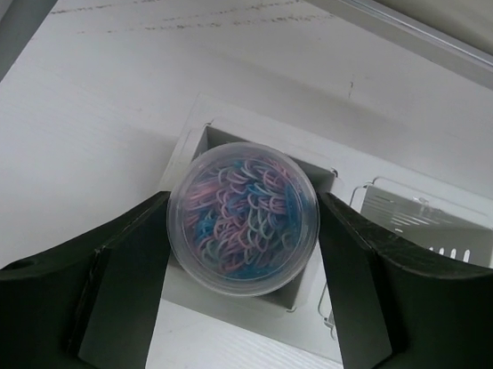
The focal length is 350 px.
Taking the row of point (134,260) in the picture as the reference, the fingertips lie above it.
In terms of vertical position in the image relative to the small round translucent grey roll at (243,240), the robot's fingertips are further up.
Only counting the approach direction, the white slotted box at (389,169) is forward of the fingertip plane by 34 mm.
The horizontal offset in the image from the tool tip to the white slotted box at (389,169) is 78 mm to the right.
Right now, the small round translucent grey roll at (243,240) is 20 mm from the gripper tips.
